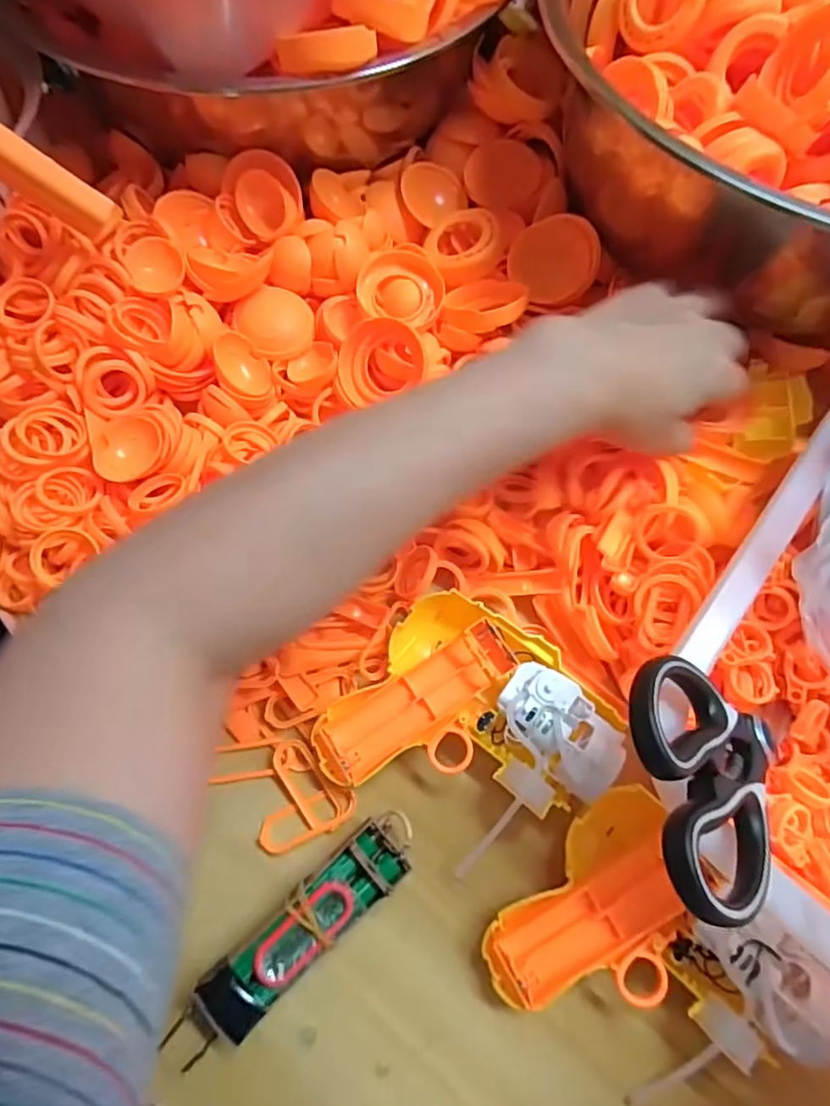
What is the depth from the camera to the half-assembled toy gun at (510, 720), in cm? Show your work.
Edge pixels: (396, 625), (599, 796)
True size across the view ≈ 14.3 cm
Size in the image = sqrt((599 - 396)^2 + (796 - 625)^2) = 265 px
Focal length ≈ 580 px
Distance from the camera = focal length * true size / size in the image = 580 * 14.3 / 265 = 31.3 cm
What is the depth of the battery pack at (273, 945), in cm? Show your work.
Edge pixels: (399, 812), (162, 1049)
True size across the view ≈ 16.8 cm
Size in the image = sqrt((399 - 162)^2 + (1049 - 812)^2) = 335 px
Distance from the camera = focal length * true size / size in the image = 580 * 16.8 / 335 = 29.1 cm
